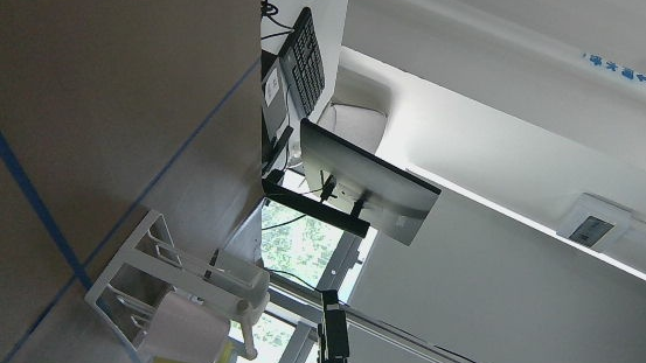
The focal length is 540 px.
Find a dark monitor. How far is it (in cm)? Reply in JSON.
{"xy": [362, 183], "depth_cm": 120.1}
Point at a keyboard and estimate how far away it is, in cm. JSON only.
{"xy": [299, 55], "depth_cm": 131.3}
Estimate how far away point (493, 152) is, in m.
2.609
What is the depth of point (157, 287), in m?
0.820
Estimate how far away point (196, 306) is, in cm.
65.5
